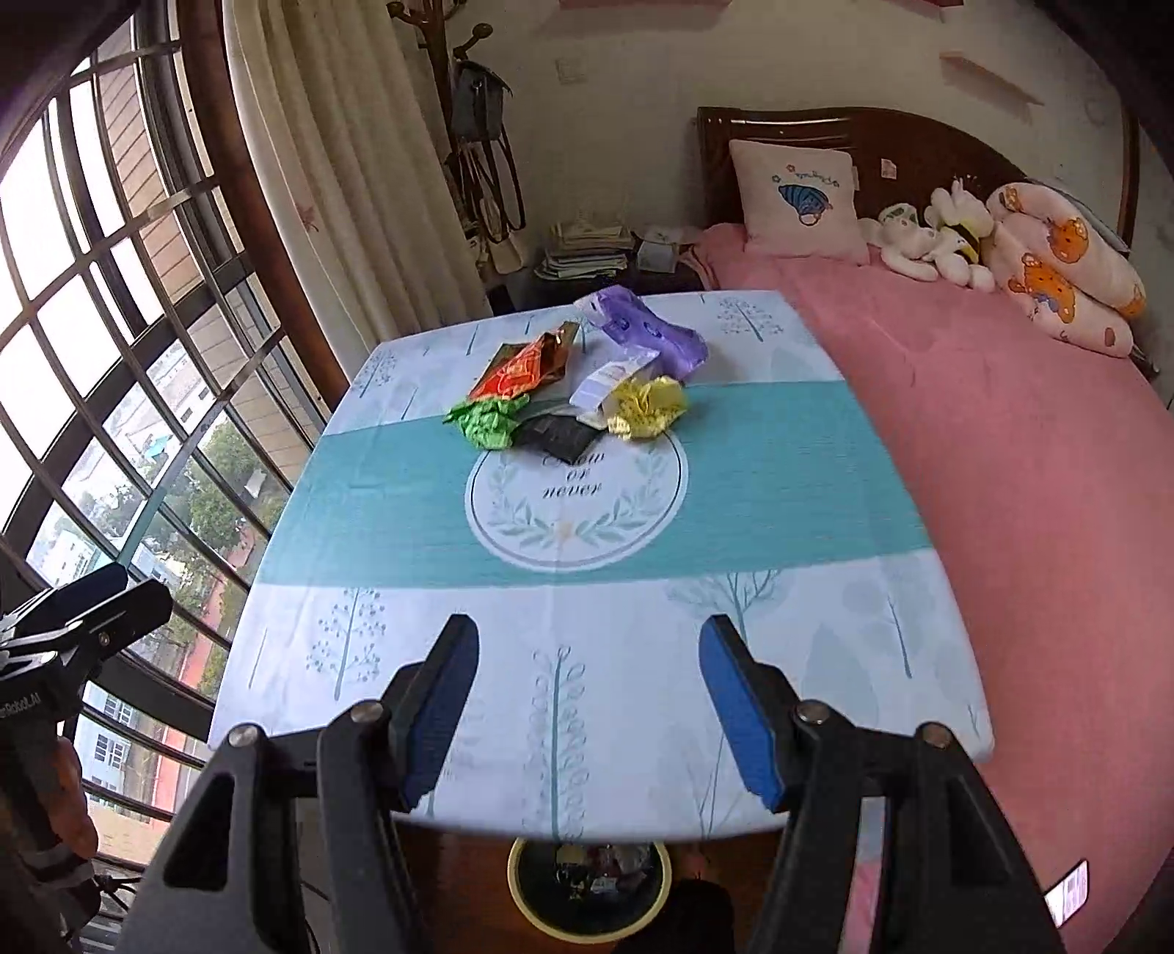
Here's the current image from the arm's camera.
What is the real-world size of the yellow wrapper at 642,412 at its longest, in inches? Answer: About 3.1 inches.
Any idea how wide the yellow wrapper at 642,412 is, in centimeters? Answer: About 5.1 centimeters.
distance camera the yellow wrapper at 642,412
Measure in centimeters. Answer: About 40.3 centimeters.
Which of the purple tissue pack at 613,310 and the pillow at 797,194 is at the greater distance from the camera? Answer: The pillow.
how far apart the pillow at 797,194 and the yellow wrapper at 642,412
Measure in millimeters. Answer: About 1048 millimeters.
